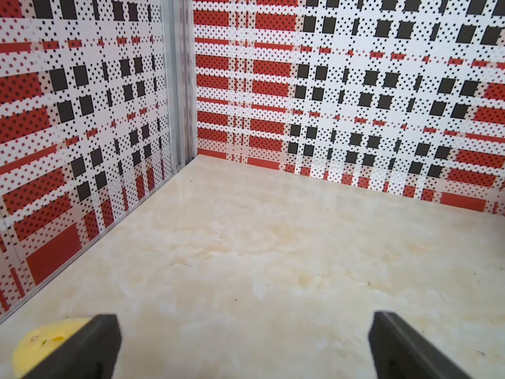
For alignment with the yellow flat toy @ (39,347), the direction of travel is left.
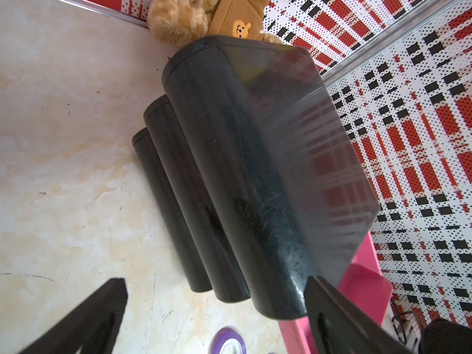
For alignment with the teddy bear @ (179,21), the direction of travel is left.
